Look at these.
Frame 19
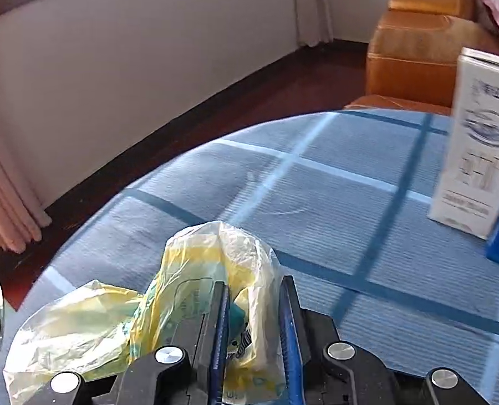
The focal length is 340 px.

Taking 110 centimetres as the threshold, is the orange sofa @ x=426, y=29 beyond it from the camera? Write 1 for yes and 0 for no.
0
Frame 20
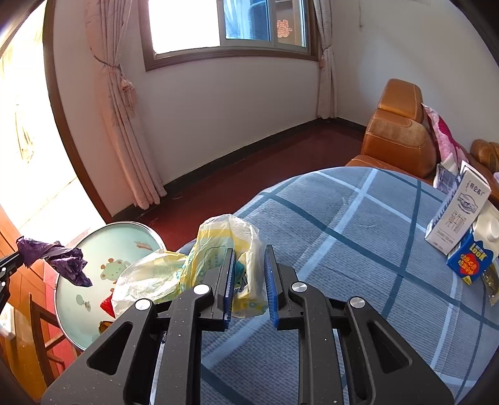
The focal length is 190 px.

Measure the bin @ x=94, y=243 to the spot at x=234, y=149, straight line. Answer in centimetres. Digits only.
137.8
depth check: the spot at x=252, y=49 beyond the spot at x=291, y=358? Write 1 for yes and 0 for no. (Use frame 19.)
1
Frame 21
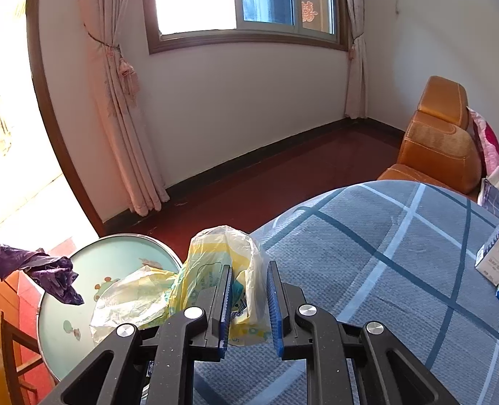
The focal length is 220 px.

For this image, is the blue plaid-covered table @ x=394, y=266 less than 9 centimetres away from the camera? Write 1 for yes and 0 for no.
0
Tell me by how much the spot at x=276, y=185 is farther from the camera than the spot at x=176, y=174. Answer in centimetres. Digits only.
19.8
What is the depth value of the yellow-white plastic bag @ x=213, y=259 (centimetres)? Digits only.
11.8
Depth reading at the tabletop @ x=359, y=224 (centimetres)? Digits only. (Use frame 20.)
22.9
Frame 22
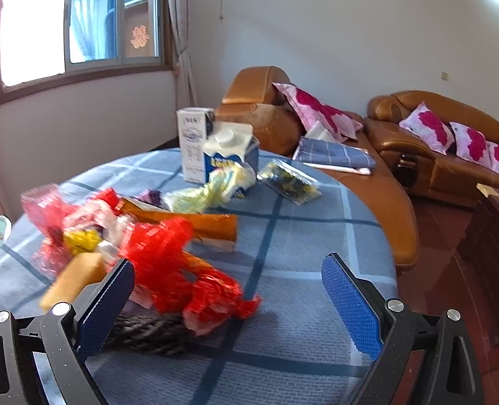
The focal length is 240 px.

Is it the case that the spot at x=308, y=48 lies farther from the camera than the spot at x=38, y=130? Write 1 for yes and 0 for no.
1
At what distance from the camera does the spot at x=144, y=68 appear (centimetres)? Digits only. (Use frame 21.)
82.7
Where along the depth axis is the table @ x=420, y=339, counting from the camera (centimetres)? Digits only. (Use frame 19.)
17.5
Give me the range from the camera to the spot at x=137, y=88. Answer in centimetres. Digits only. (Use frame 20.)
78.5
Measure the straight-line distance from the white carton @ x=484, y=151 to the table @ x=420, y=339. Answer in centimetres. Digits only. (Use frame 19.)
12.8
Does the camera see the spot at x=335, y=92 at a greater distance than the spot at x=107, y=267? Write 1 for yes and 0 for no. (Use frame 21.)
1
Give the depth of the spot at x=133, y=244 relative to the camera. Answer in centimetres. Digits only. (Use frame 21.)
26.9
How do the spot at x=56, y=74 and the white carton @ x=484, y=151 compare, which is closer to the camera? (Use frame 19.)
white carton @ x=484, y=151
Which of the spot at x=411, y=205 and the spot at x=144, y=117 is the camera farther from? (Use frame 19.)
spot at x=144, y=117
